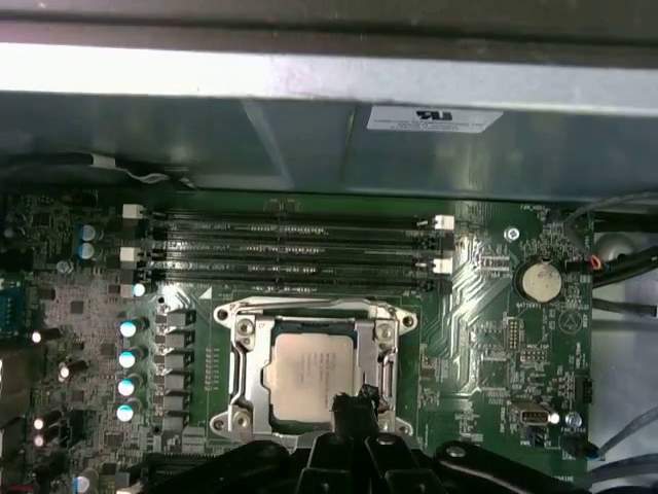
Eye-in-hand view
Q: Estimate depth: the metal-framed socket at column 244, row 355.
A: About 20.4 centimeters.
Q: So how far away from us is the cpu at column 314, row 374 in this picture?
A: Roughly 20.1 centimeters from the viewpoint.
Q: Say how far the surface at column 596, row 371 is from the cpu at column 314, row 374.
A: Around 16.0 centimeters.
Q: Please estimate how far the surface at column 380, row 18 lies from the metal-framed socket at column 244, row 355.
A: About 17.6 centimeters apart.
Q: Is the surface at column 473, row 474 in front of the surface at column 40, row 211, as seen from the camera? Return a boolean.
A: True
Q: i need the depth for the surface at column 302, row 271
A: It's 20.9 centimeters away.
